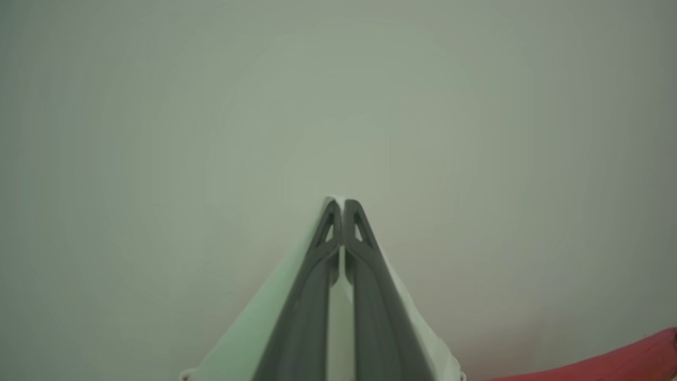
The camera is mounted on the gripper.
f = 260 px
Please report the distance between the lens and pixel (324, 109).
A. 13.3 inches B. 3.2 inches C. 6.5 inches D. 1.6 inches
A.
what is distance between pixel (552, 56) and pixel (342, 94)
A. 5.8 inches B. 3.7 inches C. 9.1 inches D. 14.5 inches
D.
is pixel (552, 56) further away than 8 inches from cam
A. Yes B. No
A.
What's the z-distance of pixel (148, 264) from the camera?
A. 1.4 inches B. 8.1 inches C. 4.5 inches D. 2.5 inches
B.
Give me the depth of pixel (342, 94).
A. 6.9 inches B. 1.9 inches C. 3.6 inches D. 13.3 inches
D.
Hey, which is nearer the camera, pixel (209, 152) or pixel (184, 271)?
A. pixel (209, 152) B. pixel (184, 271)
B.
